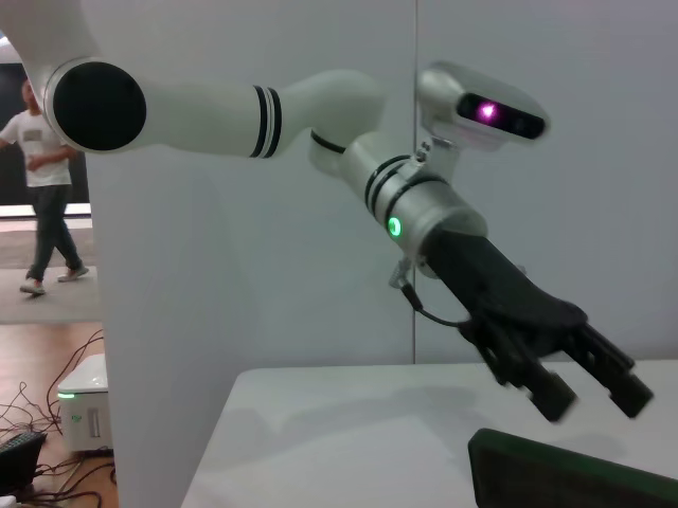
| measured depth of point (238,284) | 31.1 in. |
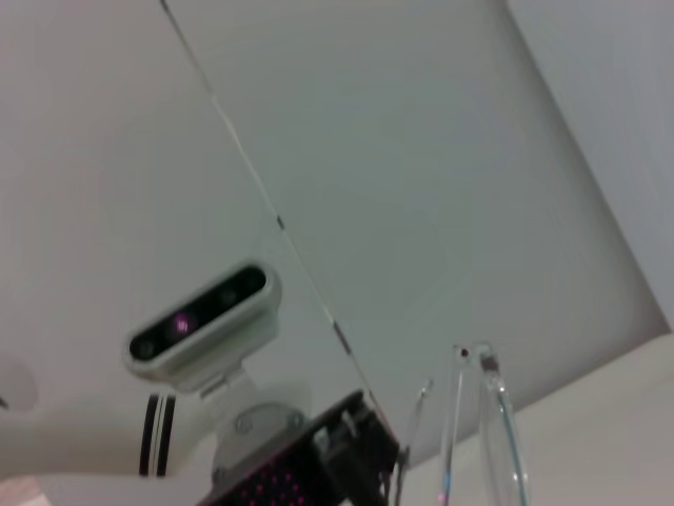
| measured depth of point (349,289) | 30.1 in. |
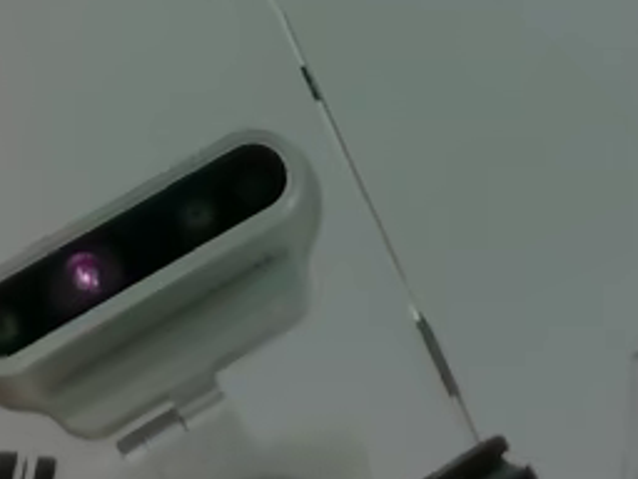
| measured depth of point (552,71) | 29.8 in. |
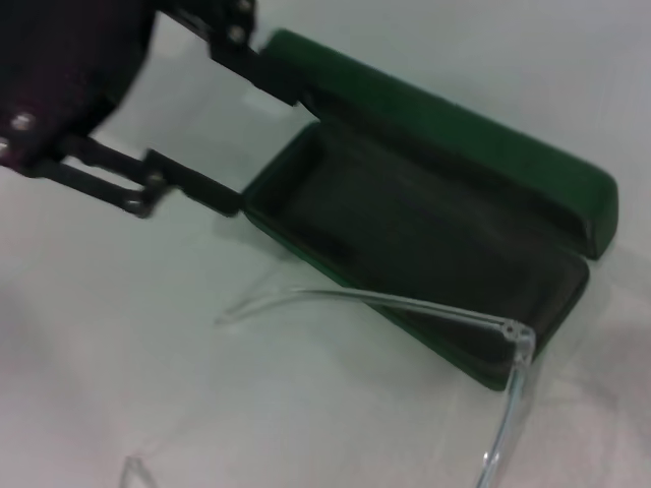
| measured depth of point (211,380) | 12.0 in. |
